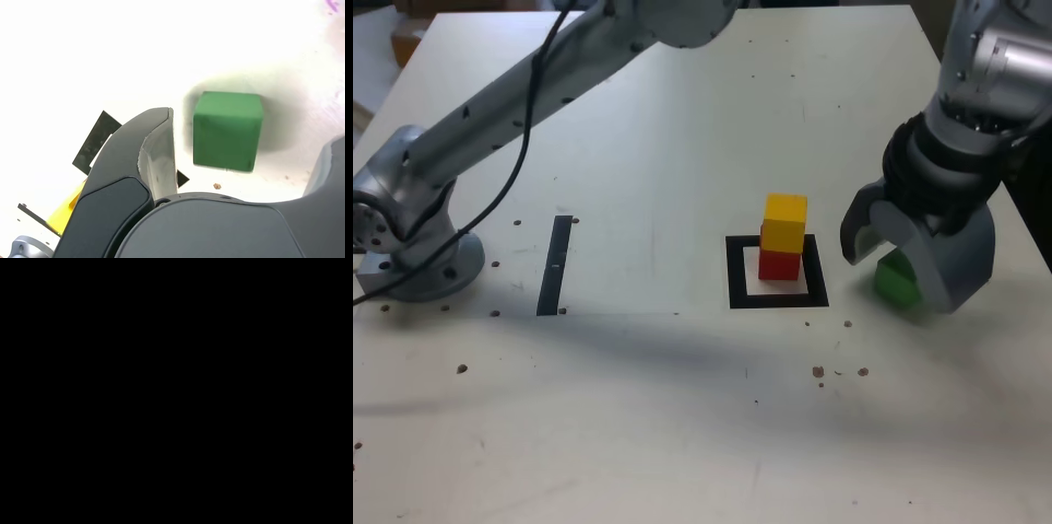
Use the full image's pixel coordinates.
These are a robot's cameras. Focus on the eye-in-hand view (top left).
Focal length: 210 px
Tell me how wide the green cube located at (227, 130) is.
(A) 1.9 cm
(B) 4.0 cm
(B) 4.0 cm
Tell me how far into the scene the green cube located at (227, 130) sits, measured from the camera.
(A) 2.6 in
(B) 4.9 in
(B) 4.9 in
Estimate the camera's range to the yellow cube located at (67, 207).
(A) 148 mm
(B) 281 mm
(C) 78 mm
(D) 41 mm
(A) 148 mm
